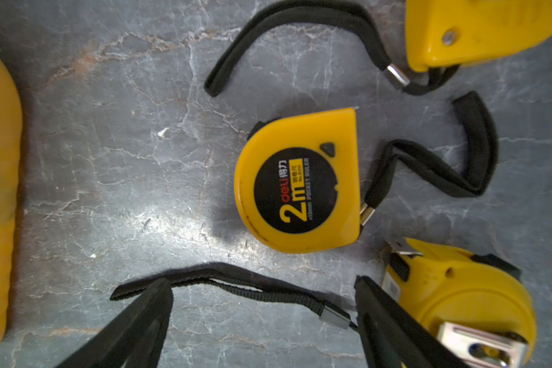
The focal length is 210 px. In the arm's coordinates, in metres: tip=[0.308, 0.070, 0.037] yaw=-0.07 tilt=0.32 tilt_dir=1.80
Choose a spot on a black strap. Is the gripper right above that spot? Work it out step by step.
Black strap: pixel (242, 287)
Where the gripper would land: (267, 259)
Offset right in the picture ≈ -0.016 m
Offset up in the picture ≈ -0.019 m
Picture right, in the arm's axes = (cos(yaw), sin(yaw)) = (cos(-0.07), sin(-0.07)) = (0.998, -0.070)
Picture up, in the arm's axes = (-sin(yaw), cos(yaw)) = (0.070, 0.998)
Move = offset right · picture right + offset up · picture up = -0.016 · (0.998, -0.070) + (-0.019) · (0.070, 0.998) = (-0.017, -0.018) m
New position = tip + move = (0.308, 0.070) + (-0.017, -0.018) = (0.291, 0.052) m
Length of the move = √((-0.017)² + (-0.018)²) = 0.025 m
Lined up (within 0.02 m)? 0.025 ≥ 0.02, so no
